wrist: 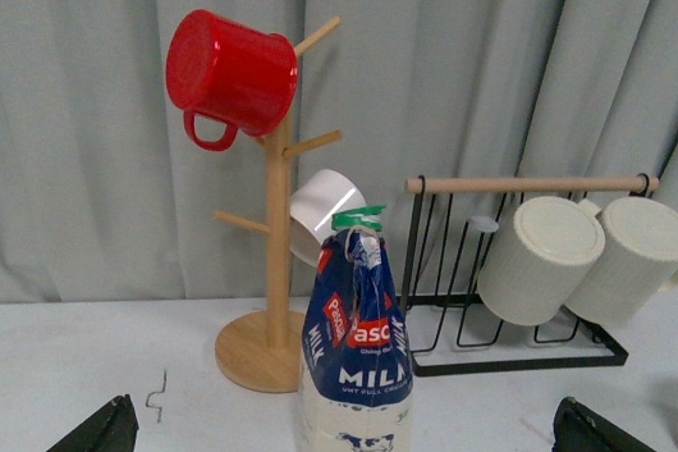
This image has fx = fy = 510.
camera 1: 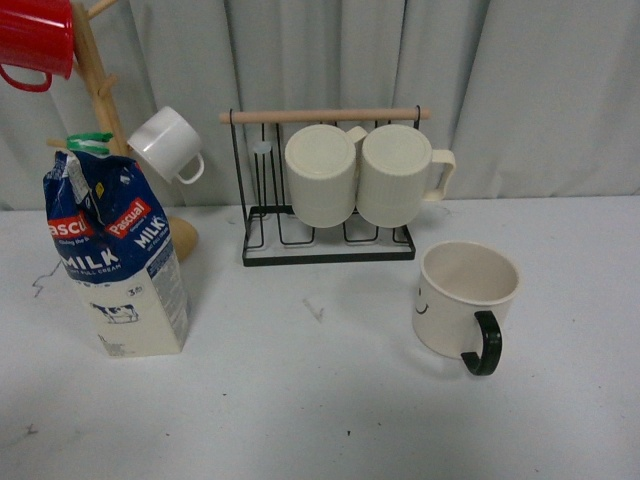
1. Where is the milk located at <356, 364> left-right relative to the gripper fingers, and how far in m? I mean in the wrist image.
Right: 0.031 m
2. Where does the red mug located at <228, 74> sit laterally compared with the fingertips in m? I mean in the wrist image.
Left: 0.048 m
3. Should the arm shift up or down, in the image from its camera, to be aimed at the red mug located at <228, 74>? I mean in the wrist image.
Up
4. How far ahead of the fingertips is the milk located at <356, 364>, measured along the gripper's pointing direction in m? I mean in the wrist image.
0.162 m
